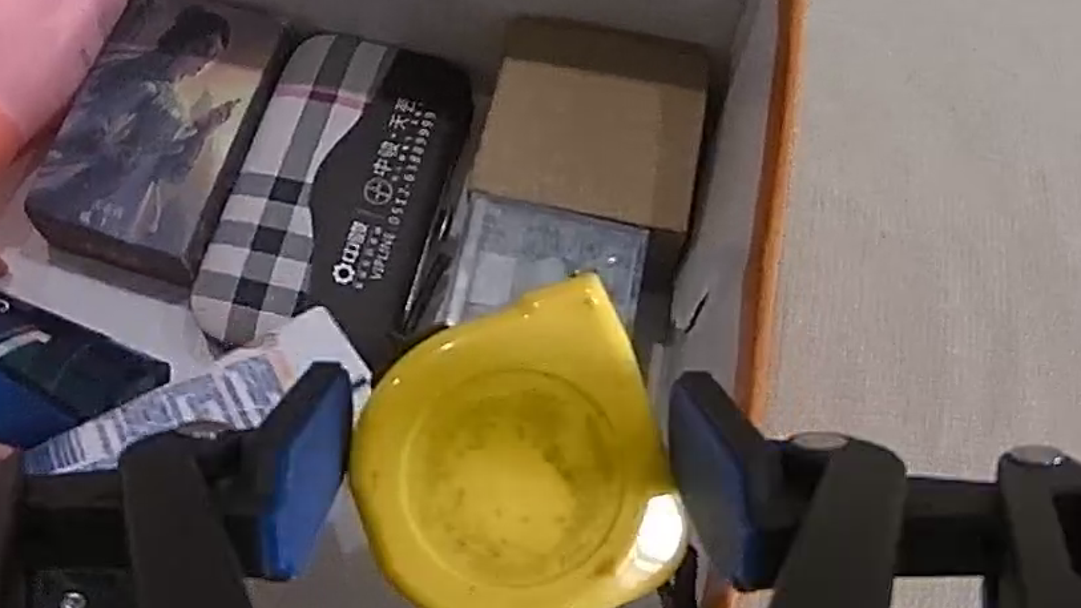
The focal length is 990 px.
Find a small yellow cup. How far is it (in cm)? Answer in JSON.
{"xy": [516, 488], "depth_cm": 12.4}
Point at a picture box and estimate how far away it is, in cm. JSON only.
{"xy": [160, 136], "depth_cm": 30.0}
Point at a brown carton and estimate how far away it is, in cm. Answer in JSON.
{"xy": [599, 125], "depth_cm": 29.1}
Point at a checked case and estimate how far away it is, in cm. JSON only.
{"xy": [333, 176], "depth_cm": 30.0}
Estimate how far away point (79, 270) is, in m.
0.300
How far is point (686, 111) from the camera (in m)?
0.294
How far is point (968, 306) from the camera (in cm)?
34.2
